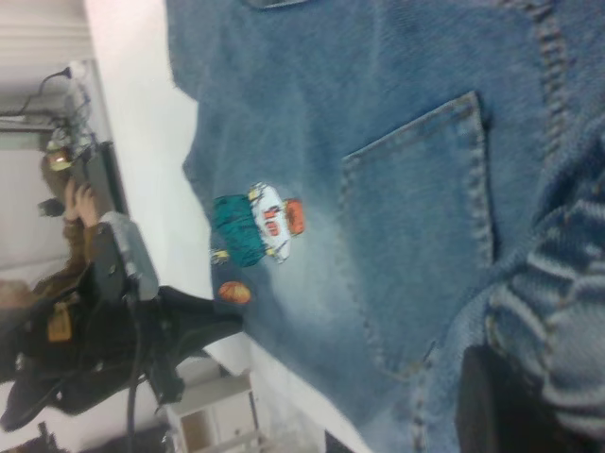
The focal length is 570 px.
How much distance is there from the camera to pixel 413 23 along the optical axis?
0.243m

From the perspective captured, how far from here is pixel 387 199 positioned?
28.9cm

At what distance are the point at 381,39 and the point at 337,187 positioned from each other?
0.303 feet

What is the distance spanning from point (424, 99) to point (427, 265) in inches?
3.05

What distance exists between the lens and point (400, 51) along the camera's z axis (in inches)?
10.00

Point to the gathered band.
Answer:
(567, 301)

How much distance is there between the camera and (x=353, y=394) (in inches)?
14.79

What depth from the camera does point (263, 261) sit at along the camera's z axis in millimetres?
454

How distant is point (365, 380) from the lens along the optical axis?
1.171 ft

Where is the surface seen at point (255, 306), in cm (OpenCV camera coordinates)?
(-3.6, 6.4, 49.2)

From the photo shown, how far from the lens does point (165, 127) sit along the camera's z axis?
62.8 centimetres

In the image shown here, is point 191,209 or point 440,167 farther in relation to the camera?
point 191,209

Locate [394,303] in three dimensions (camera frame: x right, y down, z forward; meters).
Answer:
(0.051, 0.038, 0.304)

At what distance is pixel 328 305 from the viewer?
0.372 meters

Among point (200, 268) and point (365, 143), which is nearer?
point (365, 143)

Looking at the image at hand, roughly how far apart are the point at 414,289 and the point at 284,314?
17.3 cm

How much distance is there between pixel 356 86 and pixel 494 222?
10.4 centimetres

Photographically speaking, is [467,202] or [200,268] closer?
[467,202]
